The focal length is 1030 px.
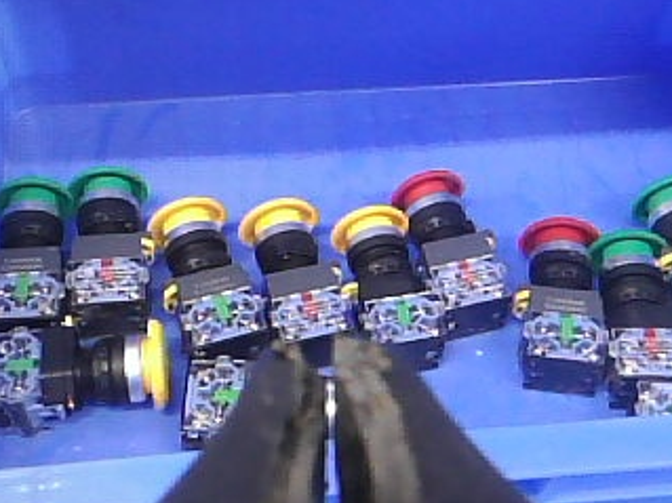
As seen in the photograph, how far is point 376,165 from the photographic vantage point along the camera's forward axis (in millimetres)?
555

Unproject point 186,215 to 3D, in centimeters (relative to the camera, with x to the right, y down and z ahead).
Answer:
(-7.1, -1.7, 48.6)

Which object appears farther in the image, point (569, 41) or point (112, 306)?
point (569, 41)

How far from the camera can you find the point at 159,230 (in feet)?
1.613

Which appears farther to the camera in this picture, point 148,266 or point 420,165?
point 420,165

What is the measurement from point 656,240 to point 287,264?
17.3cm

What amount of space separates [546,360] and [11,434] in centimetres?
23.1

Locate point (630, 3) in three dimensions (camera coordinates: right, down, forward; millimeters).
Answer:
(161, -136, 559)

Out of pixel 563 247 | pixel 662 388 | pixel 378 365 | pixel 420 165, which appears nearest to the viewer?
pixel 378 365

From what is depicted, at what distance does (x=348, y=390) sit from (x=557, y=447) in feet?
0.600

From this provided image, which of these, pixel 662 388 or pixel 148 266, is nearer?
pixel 662 388

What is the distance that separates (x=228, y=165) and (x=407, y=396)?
456 mm

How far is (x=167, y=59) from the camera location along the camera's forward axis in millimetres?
552

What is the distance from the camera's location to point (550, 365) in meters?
0.458

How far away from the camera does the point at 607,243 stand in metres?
0.491

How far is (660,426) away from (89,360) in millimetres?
249

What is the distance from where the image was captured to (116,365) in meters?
0.442

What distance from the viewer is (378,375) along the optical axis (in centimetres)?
10.9

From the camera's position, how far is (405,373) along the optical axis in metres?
0.110

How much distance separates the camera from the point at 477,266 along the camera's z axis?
19.03 inches

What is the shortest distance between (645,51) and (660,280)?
172mm

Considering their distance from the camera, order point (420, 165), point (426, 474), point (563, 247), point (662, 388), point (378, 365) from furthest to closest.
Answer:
point (420, 165) → point (563, 247) → point (662, 388) → point (378, 365) → point (426, 474)

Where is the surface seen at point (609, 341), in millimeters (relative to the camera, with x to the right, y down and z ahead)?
(120, 39, 460)
